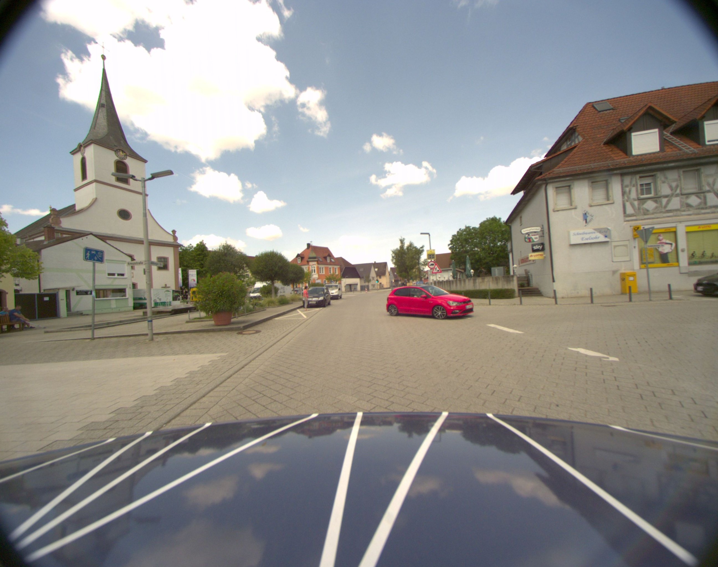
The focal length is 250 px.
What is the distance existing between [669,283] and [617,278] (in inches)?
97.5

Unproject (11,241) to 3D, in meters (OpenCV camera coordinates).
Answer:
(-18.16, -2.35, 13.12)

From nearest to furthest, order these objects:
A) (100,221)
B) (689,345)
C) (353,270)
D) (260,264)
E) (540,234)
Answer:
(689,345) → (540,234) → (260,264) → (100,221) → (353,270)

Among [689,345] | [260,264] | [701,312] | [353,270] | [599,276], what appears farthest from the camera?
[353,270]

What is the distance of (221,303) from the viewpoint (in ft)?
30.3

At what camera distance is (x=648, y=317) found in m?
8.55

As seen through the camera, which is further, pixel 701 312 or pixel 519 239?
pixel 519 239

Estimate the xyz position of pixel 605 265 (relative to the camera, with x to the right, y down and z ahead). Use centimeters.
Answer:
(1450, -125, 1489)

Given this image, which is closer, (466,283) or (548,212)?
(548,212)

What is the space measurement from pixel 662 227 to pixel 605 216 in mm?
2810

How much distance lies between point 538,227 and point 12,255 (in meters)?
30.0

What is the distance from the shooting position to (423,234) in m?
18.4

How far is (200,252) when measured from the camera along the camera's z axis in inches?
1998

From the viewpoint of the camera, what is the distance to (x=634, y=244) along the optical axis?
14.5 meters

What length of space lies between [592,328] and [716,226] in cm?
1487

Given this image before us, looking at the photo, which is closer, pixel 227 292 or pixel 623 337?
pixel 623 337

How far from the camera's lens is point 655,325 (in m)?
7.19

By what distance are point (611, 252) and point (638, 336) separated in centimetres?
1207

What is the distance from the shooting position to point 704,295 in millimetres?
11703

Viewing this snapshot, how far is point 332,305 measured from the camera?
21891 mm

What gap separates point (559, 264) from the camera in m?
15.5

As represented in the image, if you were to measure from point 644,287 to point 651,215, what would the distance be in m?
4.13

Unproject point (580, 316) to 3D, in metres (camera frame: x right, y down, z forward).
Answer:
(8.22, 1.14, 9.40)
